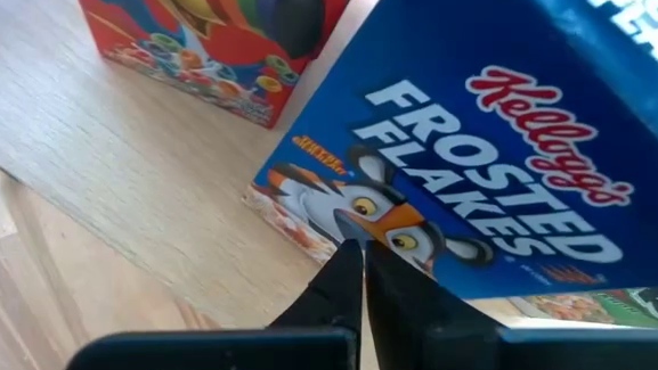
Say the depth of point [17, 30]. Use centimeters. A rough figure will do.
14 centimeters
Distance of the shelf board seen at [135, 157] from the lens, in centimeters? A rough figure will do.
14 centimeters
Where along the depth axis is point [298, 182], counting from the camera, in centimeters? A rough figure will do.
11 centimeters
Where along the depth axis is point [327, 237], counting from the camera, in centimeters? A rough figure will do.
13 centimeters
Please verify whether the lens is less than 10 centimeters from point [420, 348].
yes
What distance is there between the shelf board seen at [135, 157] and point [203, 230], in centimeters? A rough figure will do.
4 centimeters
